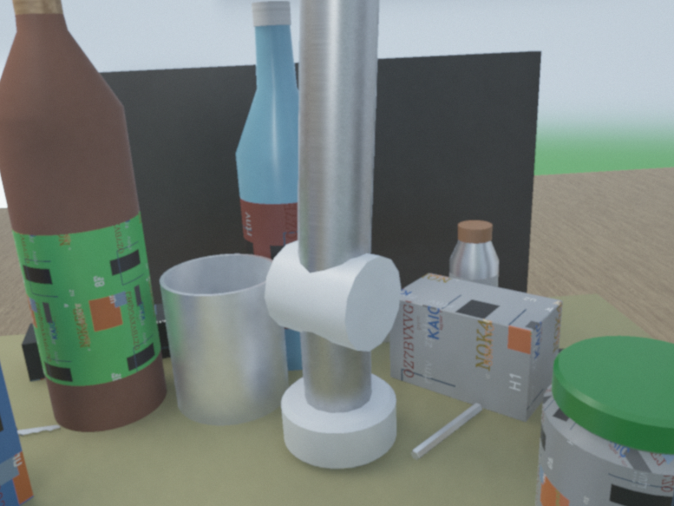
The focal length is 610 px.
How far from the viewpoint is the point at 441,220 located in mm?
859

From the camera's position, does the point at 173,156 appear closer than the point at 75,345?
No

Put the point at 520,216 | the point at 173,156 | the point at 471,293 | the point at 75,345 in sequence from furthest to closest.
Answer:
the point at 520,216
the point at 173,156
the point at 471,293
the point at 75,345

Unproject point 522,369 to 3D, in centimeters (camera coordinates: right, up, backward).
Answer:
(13.2, -8.3, -43.5)

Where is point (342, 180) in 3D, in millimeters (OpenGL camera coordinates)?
(3, 43, -363)

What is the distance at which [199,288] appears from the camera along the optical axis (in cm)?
50.8

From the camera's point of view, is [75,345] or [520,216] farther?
[520,216]

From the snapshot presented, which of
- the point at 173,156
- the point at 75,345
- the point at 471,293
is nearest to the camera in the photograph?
the point at 75,345

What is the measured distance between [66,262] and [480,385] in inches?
12.24

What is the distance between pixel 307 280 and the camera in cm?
38.0

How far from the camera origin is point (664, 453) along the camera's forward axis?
225mm

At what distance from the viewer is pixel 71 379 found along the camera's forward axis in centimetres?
44.4

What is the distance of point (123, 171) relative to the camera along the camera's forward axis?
1.409 ft

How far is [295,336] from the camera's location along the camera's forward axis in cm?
52.3

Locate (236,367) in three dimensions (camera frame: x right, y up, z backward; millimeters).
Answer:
(-74, -84, -446)

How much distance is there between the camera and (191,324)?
435 millimetres

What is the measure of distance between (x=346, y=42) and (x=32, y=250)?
0.831ft

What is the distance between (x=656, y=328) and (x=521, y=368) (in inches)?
85.86

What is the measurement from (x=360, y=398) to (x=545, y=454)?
16.2 cm

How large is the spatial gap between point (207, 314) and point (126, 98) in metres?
0.457

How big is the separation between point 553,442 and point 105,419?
33.5 cm

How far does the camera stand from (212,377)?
0.446 metres

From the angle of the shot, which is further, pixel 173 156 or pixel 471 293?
pixel 173 156
